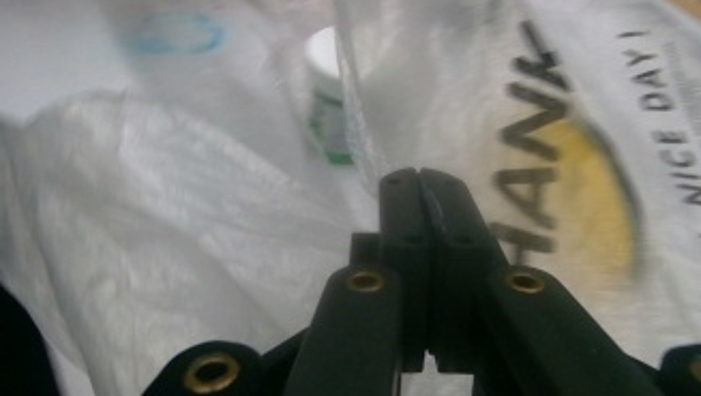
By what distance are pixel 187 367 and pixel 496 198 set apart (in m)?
0.20

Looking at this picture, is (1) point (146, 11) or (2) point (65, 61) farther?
(1) point (146, 11)

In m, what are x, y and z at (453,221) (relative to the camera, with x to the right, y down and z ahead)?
(0.019, 0.004, 0.086)

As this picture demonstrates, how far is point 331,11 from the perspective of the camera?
1.048ft

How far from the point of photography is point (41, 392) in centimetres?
17.4

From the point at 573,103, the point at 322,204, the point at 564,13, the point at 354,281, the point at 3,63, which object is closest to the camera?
the point at 354,281

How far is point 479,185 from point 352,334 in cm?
18.9

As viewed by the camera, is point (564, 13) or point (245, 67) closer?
point (245, 67)

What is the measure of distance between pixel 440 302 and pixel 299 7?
286 mm

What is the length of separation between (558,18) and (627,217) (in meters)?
0.19

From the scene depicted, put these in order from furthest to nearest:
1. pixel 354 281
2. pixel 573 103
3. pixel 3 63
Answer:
1. pixel 573 103
2. pixel 3 63
3. pixel 354 281

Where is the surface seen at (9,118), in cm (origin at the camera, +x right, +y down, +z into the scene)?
(-16.3, -3.8, 23.3)

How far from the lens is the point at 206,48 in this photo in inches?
11.08

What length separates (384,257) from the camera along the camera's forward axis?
0.264 feet

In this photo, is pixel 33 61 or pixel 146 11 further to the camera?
pixel 146 11

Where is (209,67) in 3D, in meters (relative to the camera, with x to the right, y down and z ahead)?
(-0.080, -0.075, 0.271)

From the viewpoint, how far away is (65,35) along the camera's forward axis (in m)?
0.28

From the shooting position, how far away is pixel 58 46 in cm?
26.8

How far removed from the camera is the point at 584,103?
28.8cm

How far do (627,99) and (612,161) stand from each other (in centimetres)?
6.5

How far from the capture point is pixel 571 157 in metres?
0.26

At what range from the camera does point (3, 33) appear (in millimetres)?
270

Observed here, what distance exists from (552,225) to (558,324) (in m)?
0.18
